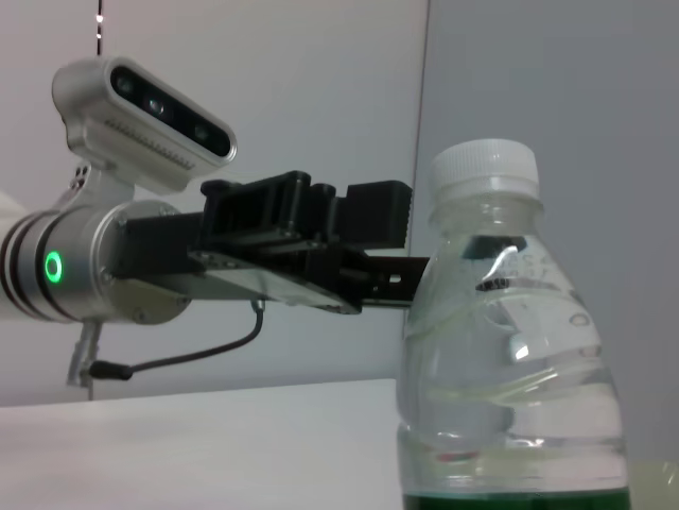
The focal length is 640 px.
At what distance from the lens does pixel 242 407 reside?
26.98 inches

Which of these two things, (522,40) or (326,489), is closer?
(326,489)

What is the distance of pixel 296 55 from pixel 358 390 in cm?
39.7

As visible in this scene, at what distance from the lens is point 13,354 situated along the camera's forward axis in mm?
654

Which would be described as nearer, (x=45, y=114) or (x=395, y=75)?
(x=45, y=114)

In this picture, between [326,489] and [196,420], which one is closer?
[326,489]

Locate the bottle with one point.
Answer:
(508, 352)

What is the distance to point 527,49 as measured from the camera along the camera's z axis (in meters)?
0.645

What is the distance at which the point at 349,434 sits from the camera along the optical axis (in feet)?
2.098

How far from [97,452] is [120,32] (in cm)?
39.9

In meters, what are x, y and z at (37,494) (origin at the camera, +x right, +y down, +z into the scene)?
(-0.227, 0.175, 0.476)

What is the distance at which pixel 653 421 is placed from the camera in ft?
1.735

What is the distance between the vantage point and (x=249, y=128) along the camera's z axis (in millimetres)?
716

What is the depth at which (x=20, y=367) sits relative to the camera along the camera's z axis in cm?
65.9

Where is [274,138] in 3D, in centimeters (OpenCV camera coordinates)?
(-8.3, -13.3, 73.0)

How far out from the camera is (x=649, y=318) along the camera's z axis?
0.530 metres

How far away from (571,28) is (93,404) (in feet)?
1.946

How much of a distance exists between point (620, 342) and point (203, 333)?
1.434 feet
